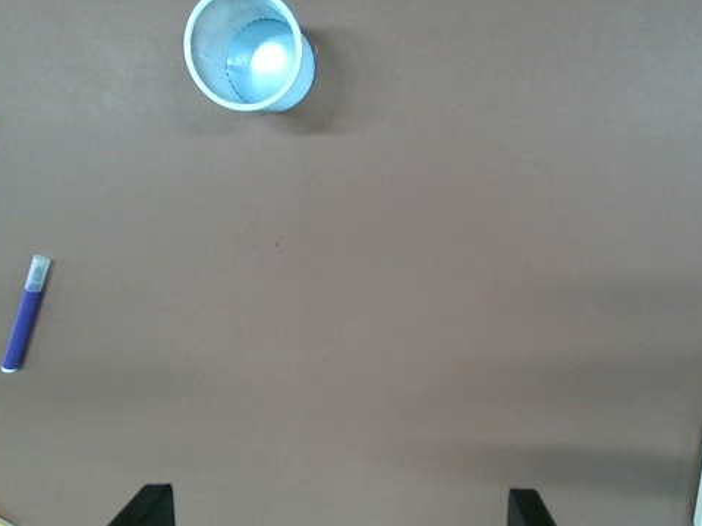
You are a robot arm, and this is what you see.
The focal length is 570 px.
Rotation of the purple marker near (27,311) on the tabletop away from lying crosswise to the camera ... 67°
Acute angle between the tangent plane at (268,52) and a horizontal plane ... 2°
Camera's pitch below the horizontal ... 78°
